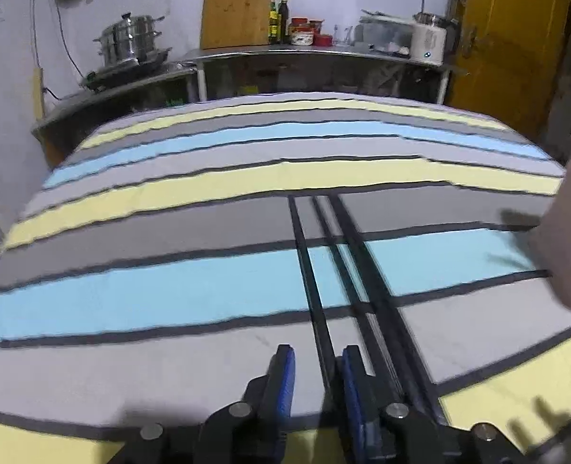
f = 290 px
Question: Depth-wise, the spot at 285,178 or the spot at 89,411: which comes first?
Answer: The spot at 89,411.

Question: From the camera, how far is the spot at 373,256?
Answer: About 16.7 centimetres.

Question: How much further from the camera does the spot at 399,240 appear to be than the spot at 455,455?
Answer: About 12.8 centimetres.

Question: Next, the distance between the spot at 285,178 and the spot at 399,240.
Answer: About 10.4 centimetres.

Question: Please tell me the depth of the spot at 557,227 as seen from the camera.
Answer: About 15.4 centimetres.

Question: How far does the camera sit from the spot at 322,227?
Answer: About 18.8 centimetres.

